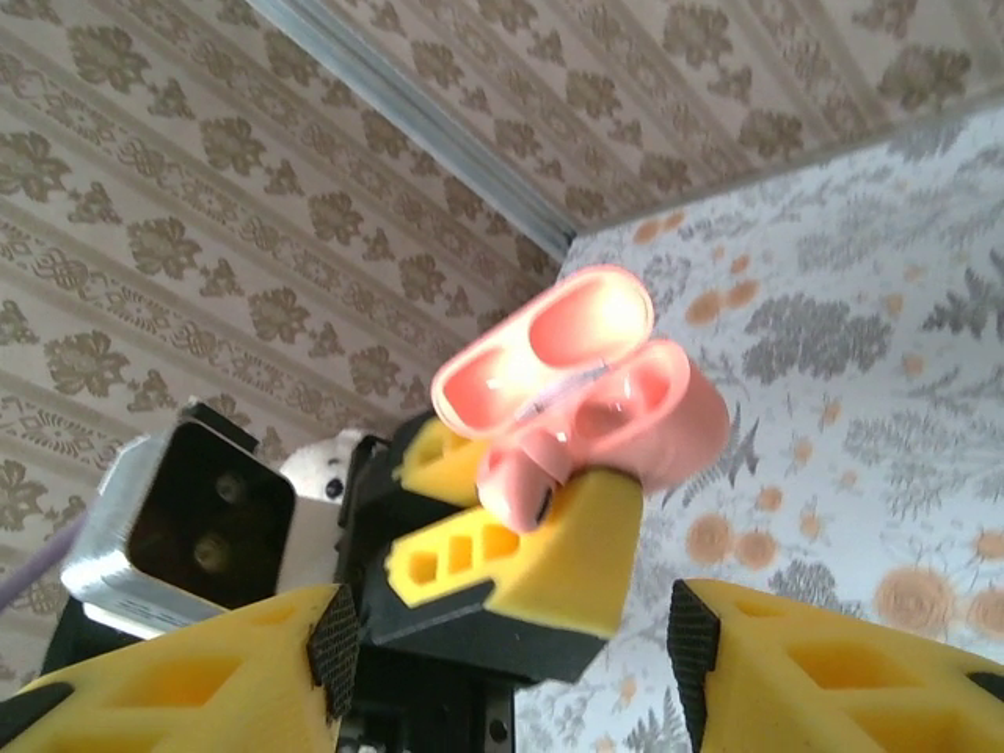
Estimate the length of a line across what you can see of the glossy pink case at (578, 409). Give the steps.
Physical size ≈ 5.5 cm
Edges: (479, 476), (677, 344)
Size in pixels = √((677 - 479)² + (476 - 344)²) = 238 px
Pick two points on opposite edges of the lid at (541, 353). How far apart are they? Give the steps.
Physical size ≈ 2.0 cm
Edges: (516, 313), (562, 384)
Size in pixels = √((562 - 516)² + (384 - 313)²) = 85 px
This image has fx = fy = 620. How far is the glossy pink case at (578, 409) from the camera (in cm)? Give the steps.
Distance = focal length · physical size / size in pixels = 620 · 5.5 / 238 = 14.3 cm
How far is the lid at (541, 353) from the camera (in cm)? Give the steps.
Distance = focal length · physical size / size in pixels = 620 · 2.0 / 85 = 14.6 cm
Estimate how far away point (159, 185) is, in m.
0.64
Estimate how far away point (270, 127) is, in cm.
70.9
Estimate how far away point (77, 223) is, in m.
0.60
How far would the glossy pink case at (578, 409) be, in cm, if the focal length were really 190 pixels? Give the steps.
Distance = focal length · physical size / size in pixels = 190 · 5.5 / 238 = 4.4 cm
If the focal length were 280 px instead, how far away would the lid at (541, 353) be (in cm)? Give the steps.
Distance = focal length · physical size / size in pixels = 280 · 2.0 / 85 = 6.6 cm
